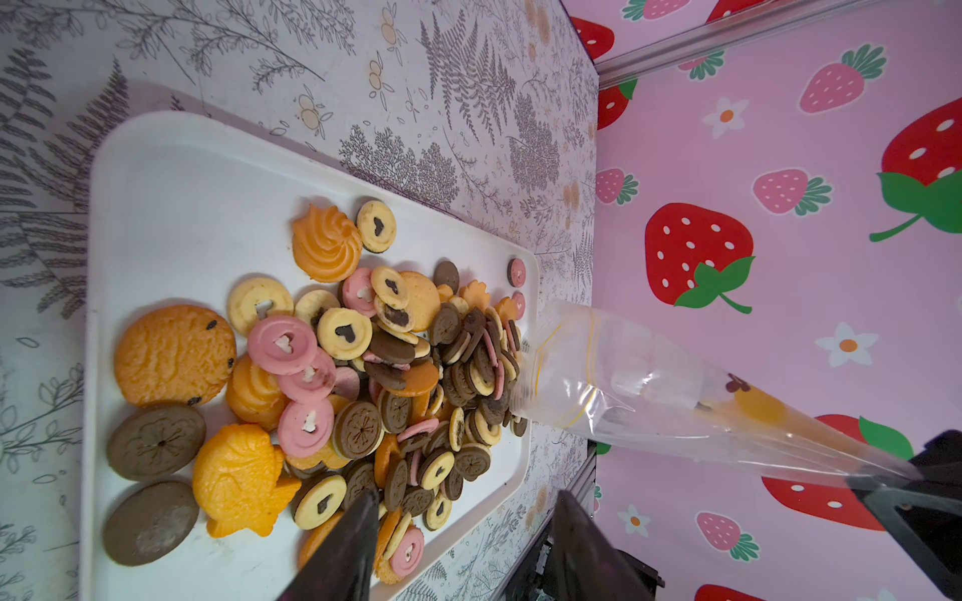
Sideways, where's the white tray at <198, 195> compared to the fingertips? Best guess: 0.121 metres to the left.
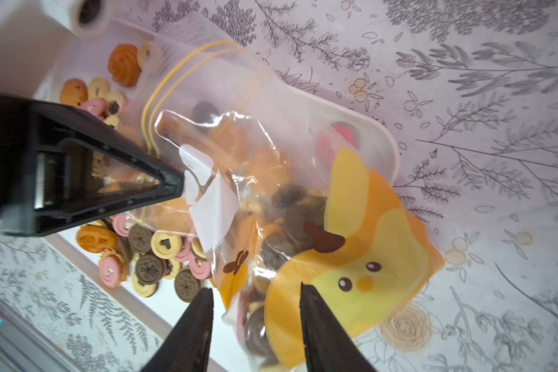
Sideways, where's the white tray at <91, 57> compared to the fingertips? Best guess: 0.200 metres to the left.
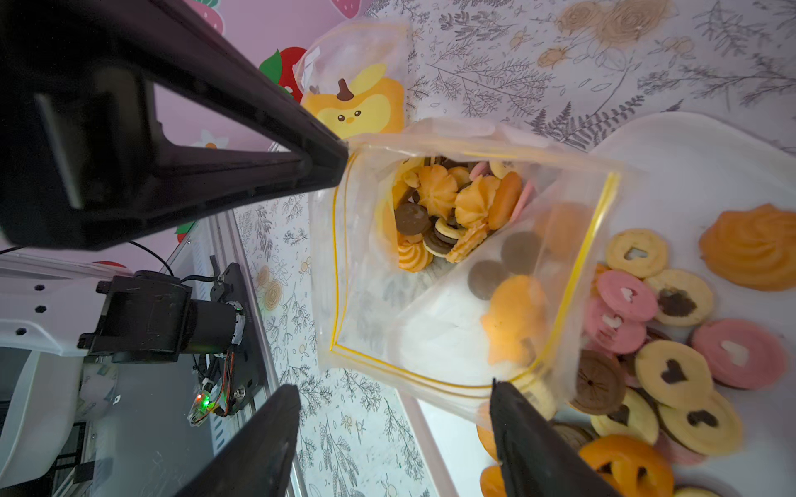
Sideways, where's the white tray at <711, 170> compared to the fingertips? Best guess: 0.191 metres to the right.
